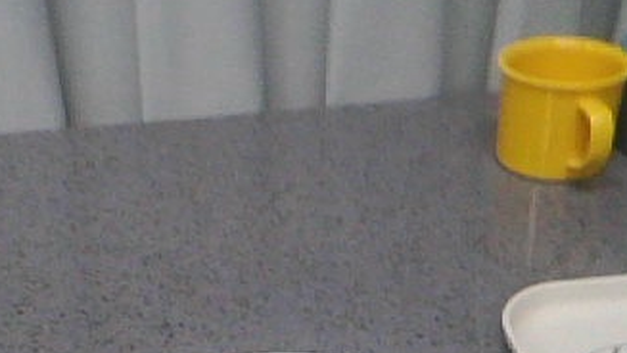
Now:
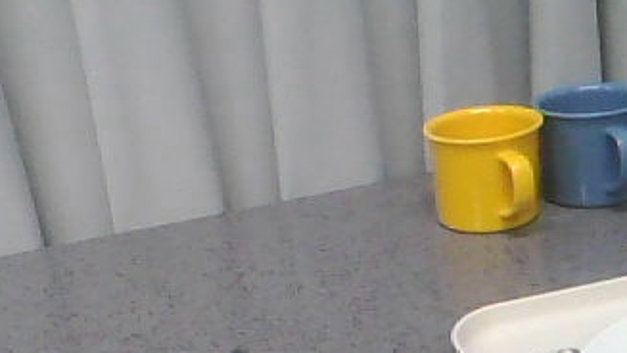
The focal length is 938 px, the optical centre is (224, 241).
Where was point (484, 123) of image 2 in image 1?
[567, 62]
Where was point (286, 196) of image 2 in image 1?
[332, 102]
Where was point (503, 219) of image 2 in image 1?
[569, 170]
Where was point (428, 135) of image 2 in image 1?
[501, 65]
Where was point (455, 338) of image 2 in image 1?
[506, 316]
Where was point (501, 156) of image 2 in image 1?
[581, 104]
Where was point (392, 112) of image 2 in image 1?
[460, 21]
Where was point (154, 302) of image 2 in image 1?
[180, 216]
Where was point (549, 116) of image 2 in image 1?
out of view
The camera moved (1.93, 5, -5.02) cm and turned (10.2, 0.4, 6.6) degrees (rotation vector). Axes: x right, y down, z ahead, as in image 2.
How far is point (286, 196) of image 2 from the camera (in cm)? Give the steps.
In image 1: (332, 102)
Lens distortion: small
Corrected for the turn = (332, 102) rotated by (-10.2, -0.4, -6.6) degrees = (317, 259)
Disparity in y = 259 - 196 = 63 px
Pixels from centre = 259 - 241 = 18 px
Depth = (focal length * move down - pixels from centre * move ahead) / disparity = (938 * 5 - 18 * (-5.02)) / 63 = (4690 - (-90.36)) / 63 = 4780.36 / 63 = 75.9 cm
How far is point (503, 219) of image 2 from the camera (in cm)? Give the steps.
In image 1: (569, 170)
Lens distortion: small
Corrected for the turn = (569, 170) rotated by (-10.2, -0.4, -6.6) degrees = (560, 298)
Disparity in y = 298 - 219 = 79 px
Pixels from centre = 298 - 241 = 57 px
Depth = (focal length * move down - pixels from centre * move ahead) / disparity = (938 * 5 - 57 * (-5.02)) / 79 = (4690 - (-286.14)) / 79 = 4976.14 / 79 = 63.0 cm
